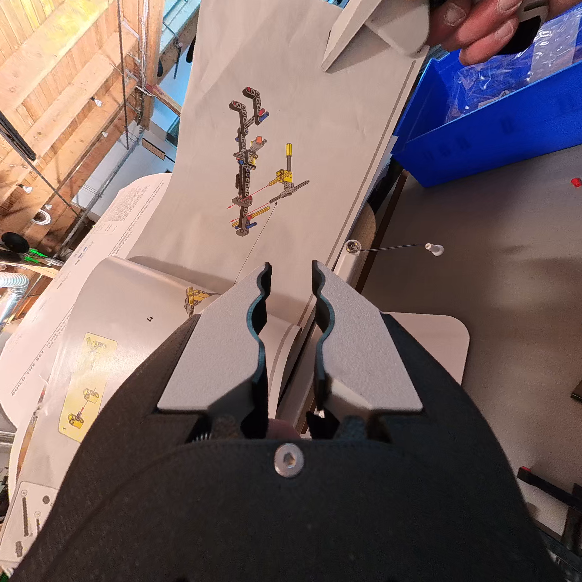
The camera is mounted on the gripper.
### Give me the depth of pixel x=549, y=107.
25.4 cm

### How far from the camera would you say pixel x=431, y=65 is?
41.9 cm

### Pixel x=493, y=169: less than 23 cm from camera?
Nope

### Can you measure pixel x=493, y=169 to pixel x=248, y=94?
34.8 cm

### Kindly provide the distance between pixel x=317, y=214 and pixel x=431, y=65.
43.4 cm

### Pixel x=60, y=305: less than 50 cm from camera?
Yep

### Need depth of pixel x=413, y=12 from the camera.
17.1 cm

